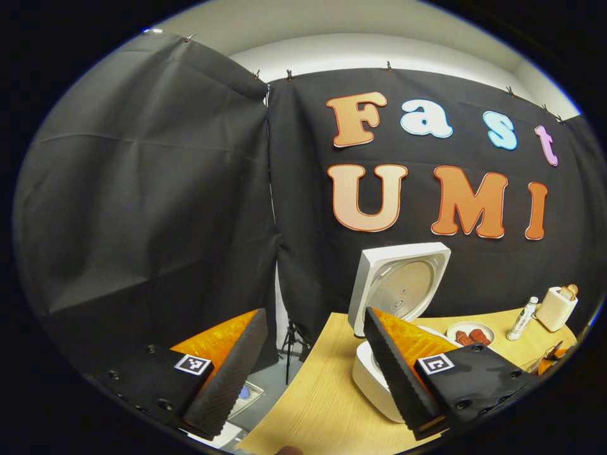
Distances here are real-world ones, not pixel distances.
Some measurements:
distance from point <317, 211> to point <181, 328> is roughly 780mm
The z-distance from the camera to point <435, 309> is 686mm.
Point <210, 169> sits 594mm from the camera.
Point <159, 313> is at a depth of 395mm.
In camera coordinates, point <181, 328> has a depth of 451mm.
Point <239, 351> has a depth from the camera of 88mm.
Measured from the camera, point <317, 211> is 941mm away.
